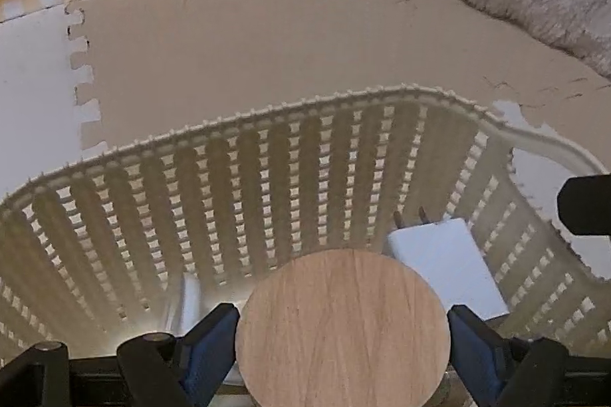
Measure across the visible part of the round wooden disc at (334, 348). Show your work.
Physical size ≈ 6.1 cm
Edge pixels: (236, 348), (449, 348)
Size in pixels = 449 − 236 = 213 px
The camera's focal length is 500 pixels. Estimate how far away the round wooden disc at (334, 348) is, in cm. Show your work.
Distance = focal length × physical size / size in pixels = 500 × 6.1 / 213 = 14.3 cm
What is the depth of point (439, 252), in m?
0.190
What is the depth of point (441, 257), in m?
0.189
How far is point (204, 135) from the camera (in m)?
0.160
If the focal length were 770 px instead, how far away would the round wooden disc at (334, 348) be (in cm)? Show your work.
Distance = focal length × physical size / size in pixels = 770 × 6.1 / 213 = 22.1 cm
